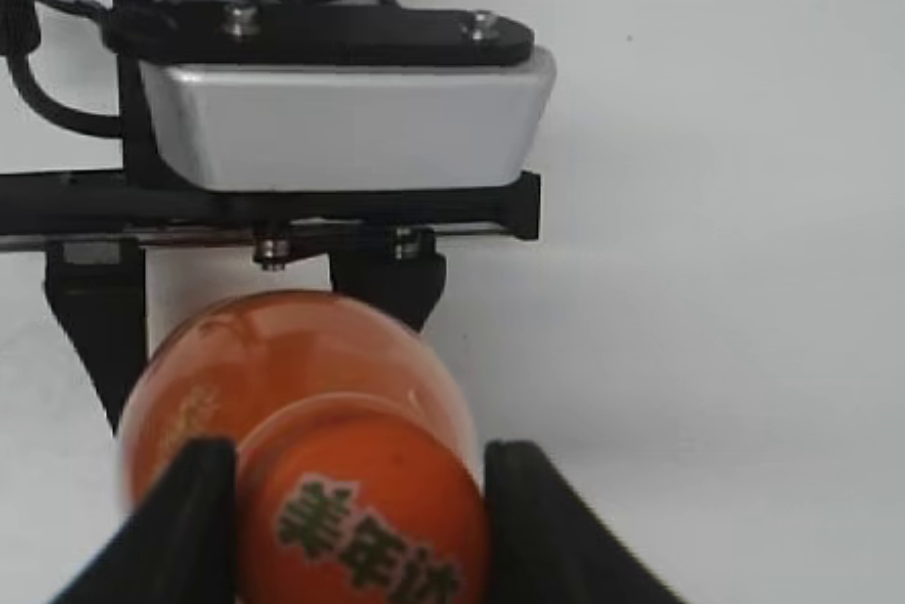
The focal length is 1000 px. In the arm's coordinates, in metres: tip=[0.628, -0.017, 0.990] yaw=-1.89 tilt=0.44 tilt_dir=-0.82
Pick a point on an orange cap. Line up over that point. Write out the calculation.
Orange cap: pixel (363, 566)
Spot straight below the gripper: (362, 526)
Gap right in the image ≈ -0.003 m
Gap up in the image ≈ -0.001 m
Image right, in the arm's axes = (cos(yaw), sin(yaw)) = (cos(-1.89), sin(-1.89)) = (-0.314, -0.949)
Image up, in the arm's axes = (-sin(yaw), cos(yaw)) = (0.949, -0.314)
Move = gap right * image right + gap up * image up = -0.003 * (-0.314, -0.949) + (-0.001) * (0.949, -0.314) = (0.000, 0.003) m
Goal = tip + move = (0.628, -0.017) + (0.000, 0.003) = (0.628, -0.014) m
Distance to move = sqrt(0.000^2 + 0.003^2) = 0.003 m
Lined up before moving (within 0.02 m)? 0.003 < 0.02, so yes
